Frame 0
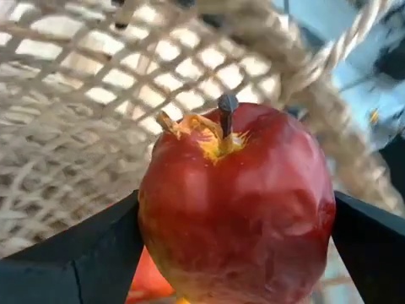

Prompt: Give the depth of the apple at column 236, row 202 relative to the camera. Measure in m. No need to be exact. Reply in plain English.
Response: From the look of it, the apple at column 236, row 202 is 0.08 m from the camera.

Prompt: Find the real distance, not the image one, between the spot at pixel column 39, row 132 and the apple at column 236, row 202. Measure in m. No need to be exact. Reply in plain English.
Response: Between the spot at pixel column 39, row 132 and the apple at column 236, row 202, the distance is 0.21 m.

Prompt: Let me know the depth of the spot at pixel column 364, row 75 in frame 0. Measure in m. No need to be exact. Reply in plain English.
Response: The distance between the lens and the spot at pixel column 364, row 75 in frame 0 is 2.65 m.

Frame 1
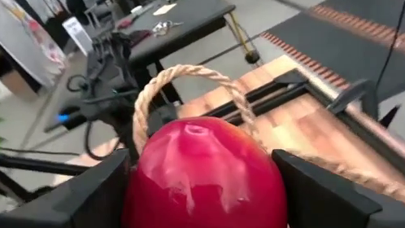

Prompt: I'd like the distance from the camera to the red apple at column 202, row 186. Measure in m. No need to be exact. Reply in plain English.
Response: The camera sees the red apple at column 202, row 186 at a depth of 0.08 m.

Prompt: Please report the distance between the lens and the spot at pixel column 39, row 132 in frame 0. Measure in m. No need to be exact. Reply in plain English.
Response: The depth of the spot at pixel column 39, row 132 in frame 0 is 0.22 m.

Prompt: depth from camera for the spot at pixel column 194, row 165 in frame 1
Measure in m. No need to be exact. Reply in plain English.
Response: The depth of the spot at pixel column 194, row 165 in frame 1 is 0.08 m.

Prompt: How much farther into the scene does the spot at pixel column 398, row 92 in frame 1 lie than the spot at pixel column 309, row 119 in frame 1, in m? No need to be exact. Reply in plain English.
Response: The spot at pixel column 398, row 92 in frame 1 is more remote from the camera than the spot at pixel column 309, row 119 in frame 1 by 0.91 m.

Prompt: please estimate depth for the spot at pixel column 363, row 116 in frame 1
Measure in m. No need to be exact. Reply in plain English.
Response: The spot at pixel column 363, row 116 in frame 1 appears at a camera distance of 0.48 m.

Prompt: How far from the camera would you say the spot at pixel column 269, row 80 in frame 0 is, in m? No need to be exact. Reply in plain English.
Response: The spot at pixel column 269, row 80 in frame 0 is at a depth of 0.18 m.

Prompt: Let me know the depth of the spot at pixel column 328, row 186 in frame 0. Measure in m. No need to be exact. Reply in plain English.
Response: The range from the camera to the spot at pixel column 328, row 186 in frame 0 is 0.08 m.

